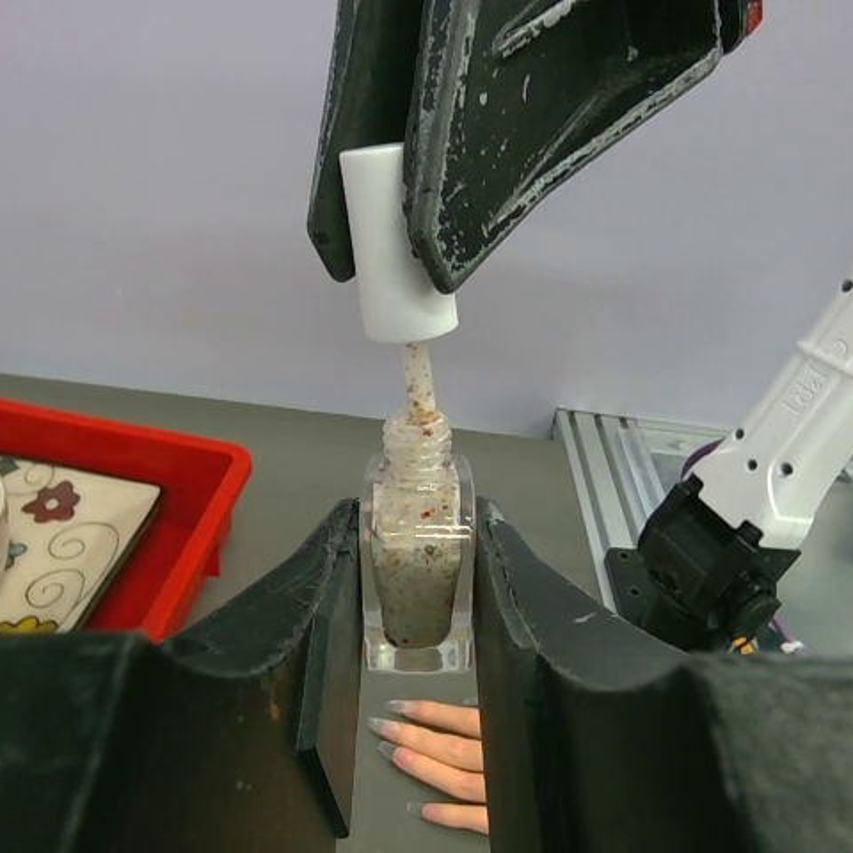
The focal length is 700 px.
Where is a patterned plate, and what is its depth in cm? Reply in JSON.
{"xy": [68, 542], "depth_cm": 49.9}
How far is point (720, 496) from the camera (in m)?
0.424
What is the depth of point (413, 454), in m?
0.121
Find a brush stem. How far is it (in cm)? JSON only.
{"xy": [414, 379], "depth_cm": 11.8}
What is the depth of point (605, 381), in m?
0.744
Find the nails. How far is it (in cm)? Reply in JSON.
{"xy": [381, 729], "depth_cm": 44.2}
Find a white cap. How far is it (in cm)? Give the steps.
Pixel: (398, 239)
Opposite edges: (378, 146), (415, 342)
Apparent span = √((415 − 378)² + (342 − 146)²) = 199 px
True span ≈ 3.0 cm
Distance = focal length × true span ÷ apparent span = 700 × 3.0 ÷ 199 = 10.6 cm
